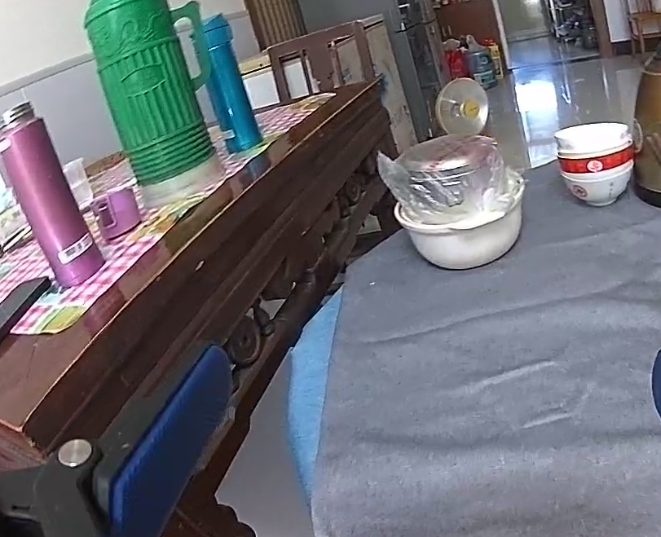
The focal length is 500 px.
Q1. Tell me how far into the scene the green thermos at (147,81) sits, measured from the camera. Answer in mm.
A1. 585 mm

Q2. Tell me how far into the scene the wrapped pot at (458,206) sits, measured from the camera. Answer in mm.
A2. 598 mm

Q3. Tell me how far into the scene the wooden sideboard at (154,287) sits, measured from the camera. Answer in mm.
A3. 449 mm

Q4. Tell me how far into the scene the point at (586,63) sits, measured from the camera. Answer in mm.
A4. 3751 mm

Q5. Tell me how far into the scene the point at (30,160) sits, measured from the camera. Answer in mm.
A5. 449 mm

